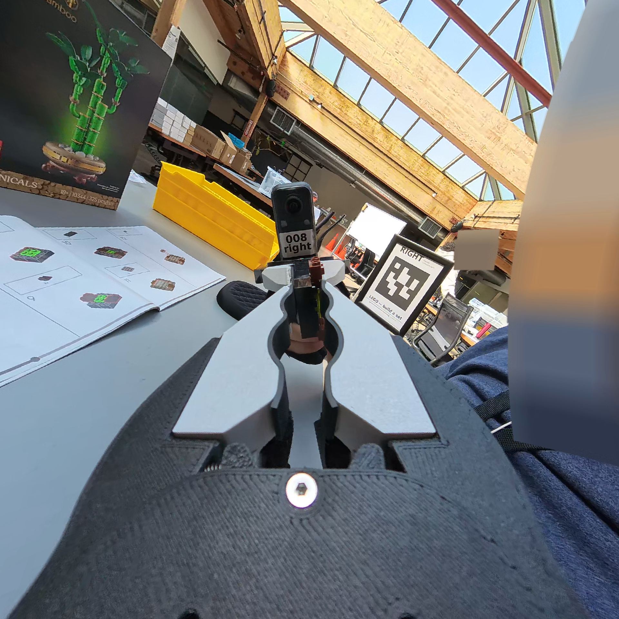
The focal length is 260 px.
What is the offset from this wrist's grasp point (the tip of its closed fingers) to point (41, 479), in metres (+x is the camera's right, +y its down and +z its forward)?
(-0.149, 0.109, -0.008)

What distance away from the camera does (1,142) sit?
0.313 metres

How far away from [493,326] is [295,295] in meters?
3.888

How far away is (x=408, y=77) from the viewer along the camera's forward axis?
11.913 ft

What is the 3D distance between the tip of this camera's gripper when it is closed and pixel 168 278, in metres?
0.317

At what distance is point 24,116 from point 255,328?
0.457 metres

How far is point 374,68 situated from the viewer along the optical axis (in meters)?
3.612

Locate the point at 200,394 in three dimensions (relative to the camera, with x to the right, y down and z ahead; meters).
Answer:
(-0.031, 0.024, 0.074)

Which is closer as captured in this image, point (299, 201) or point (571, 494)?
point (571, 494)

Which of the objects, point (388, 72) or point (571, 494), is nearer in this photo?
point (571, 494)

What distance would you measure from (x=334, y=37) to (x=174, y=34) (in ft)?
7.081

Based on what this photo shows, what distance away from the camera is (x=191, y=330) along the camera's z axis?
1.053 feet

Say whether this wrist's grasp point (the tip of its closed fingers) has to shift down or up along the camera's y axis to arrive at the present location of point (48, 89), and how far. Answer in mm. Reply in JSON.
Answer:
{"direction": "up", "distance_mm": 252}

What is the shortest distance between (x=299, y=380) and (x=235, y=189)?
1.783 metres

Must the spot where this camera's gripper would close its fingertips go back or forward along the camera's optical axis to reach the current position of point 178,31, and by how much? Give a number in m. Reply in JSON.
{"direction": "forward", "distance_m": 3.372}

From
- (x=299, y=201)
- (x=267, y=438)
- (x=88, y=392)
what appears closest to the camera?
(x=267, y=438)

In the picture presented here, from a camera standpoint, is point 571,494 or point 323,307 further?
point 571,494

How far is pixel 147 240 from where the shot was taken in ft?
1.473

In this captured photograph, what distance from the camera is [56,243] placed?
28.8 cm

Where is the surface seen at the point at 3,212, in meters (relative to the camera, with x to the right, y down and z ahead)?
(-0.356, -0.113, 0.302)

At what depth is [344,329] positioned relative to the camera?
3.85 inches

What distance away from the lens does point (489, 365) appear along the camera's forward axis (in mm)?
280

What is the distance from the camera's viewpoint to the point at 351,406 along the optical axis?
70 mm

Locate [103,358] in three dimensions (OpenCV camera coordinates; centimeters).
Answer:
(-17.9, 4.2, 22.5)

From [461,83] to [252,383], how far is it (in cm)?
525.8

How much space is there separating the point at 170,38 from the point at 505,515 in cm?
540.5

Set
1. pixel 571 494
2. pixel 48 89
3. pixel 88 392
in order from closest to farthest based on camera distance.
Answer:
pixel 571 494, pixel 88 392, pixel 48 89
